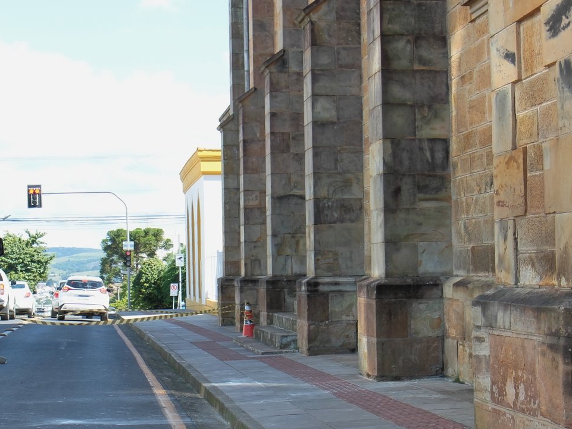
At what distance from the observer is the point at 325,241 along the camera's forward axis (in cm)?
1598

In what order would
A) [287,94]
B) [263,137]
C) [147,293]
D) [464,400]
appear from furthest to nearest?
[147,293]
[263,137]
[287,94]
[464,400]

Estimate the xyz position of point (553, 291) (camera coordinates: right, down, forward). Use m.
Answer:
(1.62, 0.47, 5.98)

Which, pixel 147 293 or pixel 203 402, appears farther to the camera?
pixel 147 293

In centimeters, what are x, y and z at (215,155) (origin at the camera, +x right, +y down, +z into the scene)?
(-317, -267, 4512)

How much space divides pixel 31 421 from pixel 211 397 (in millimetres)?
2321

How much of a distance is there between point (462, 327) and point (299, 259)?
8985 millimetres

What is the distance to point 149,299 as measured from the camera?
7234 cm

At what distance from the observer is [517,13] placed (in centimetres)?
674

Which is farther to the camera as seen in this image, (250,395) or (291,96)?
(291,96)

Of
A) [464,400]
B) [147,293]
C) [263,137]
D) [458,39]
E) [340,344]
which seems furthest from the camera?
[147,293]

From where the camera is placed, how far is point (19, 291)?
38808 mm

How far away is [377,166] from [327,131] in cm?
361

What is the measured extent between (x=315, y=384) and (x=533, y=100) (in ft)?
21.0

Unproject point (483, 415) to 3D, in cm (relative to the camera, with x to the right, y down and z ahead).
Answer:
(134, 136, 672)

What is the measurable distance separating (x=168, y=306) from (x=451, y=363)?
59.5m

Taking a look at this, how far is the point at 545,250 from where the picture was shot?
632cm

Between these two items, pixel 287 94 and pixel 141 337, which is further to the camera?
pixel 141 337

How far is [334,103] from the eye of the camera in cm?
1608

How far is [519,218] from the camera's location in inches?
265

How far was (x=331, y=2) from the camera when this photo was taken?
1599 centimetres

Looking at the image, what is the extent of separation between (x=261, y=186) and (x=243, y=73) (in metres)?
4.75

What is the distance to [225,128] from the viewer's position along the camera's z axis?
27578mm
